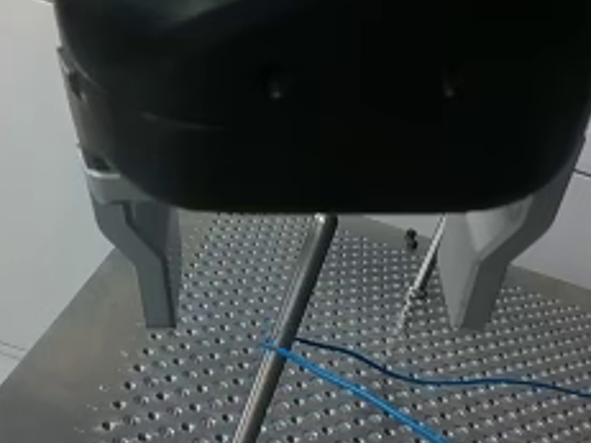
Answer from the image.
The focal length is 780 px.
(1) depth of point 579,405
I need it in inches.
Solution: 23.6
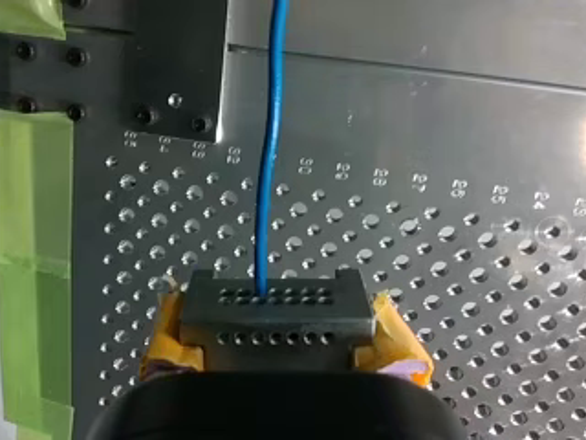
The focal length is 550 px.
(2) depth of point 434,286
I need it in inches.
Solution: 12.0
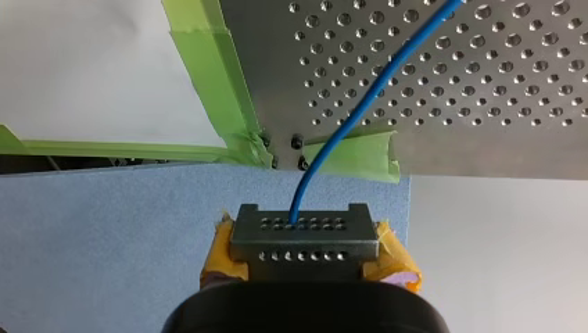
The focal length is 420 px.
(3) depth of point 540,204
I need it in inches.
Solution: 18.5
